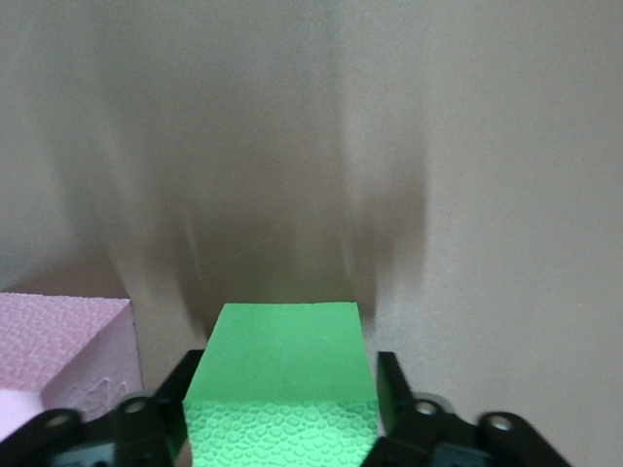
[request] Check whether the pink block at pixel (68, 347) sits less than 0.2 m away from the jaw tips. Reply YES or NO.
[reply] YES
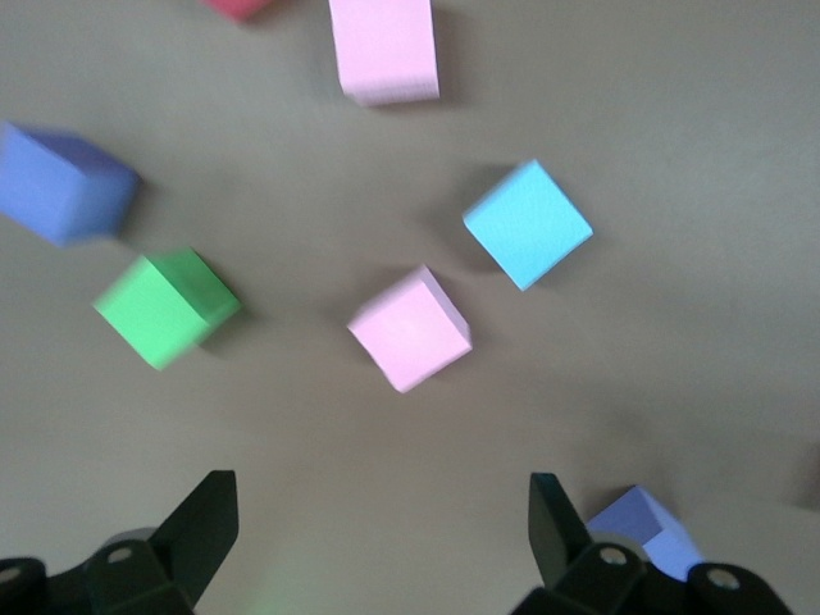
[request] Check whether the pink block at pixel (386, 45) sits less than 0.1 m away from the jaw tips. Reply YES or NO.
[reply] NO
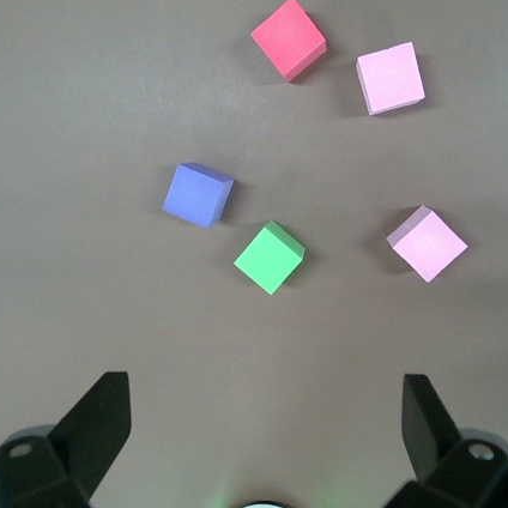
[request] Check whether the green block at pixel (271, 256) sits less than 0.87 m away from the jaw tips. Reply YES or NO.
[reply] YES
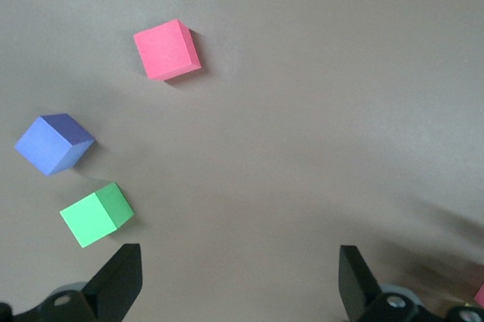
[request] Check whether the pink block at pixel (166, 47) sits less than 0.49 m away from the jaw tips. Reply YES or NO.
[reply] YES
